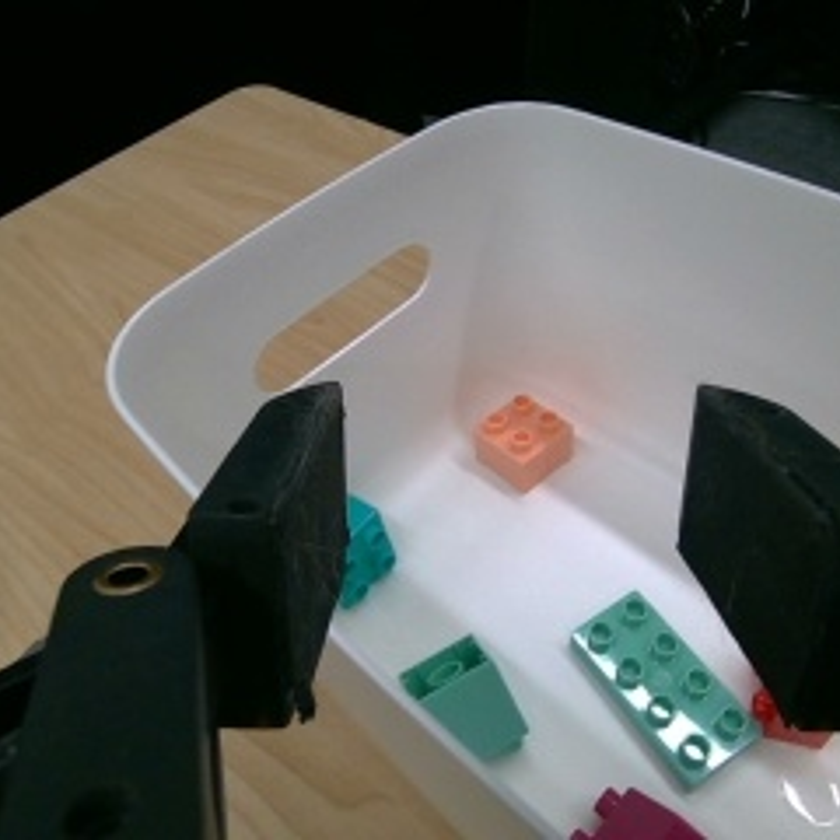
If the left and right halves of the photo were swapped, would the flat green plate located at <663, 684> end up in the left half?
Answer:
yes
Reading the image line by line, starting at the top like a page of text, which of the green sloped brick located at <467, 691> or the salmon brick located at <523, 432> comes later?
Answer:
the green sloped brick
